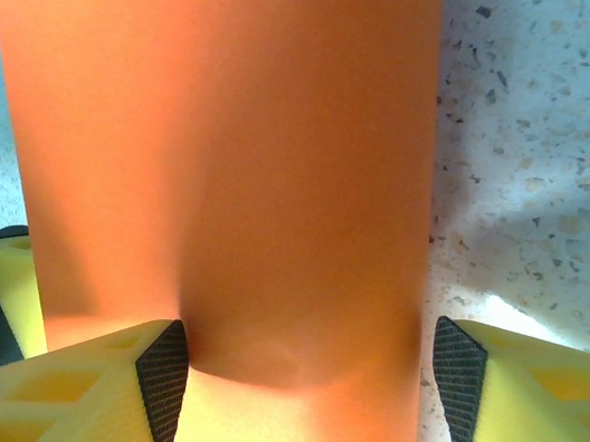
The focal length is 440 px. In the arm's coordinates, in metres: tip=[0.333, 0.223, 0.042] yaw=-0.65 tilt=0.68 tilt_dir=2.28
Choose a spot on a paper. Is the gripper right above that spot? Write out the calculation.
Paper: at (226, 130)
Where the gripper would land: (310, 340)
Gap right in the picture ≈ -0.014 m
Gap up in the picture ≈ 0.046 m
Picture right, in the arm's axes = (cos(yaw), sin(yaw)) = (cos(-0.65), sin(-0.65)) = (0.796, -0.605)
Picture up, in the arm's axes = (-sin(yaw), cos(yaw)) = (0.605, 0.796)
Move = gap right × picture right + gap up × picture up = -0.014 × (0.796, -0.605) + 0.046 × (0.605, 0.796) = (0.017, 0.045) m
Target = tip + move = (0.333, 0.223) + (0.017, 0.045) = (0.350, 0.268) m
Distance to move = √(0.017² + 0.045²) = 0.048 m
Lined up (within 0.02 m)? 0.048 ≥ 0.02, so no
